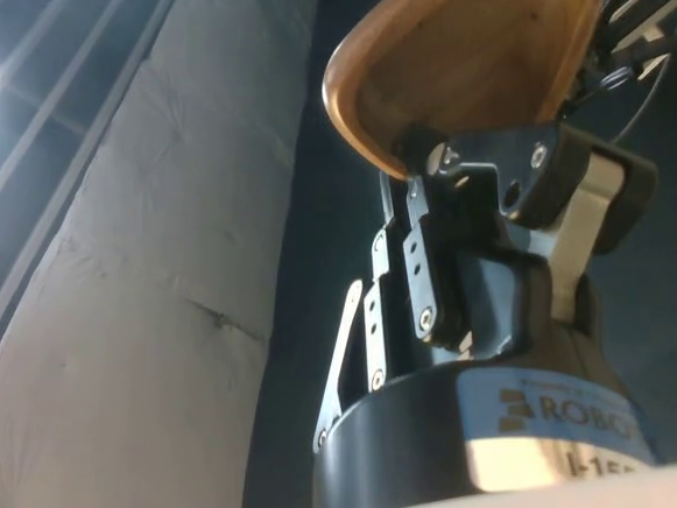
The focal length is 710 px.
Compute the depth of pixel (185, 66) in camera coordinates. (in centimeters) I'd say 271.9 cm.
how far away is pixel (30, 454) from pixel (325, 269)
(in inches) 41.4 in or so.
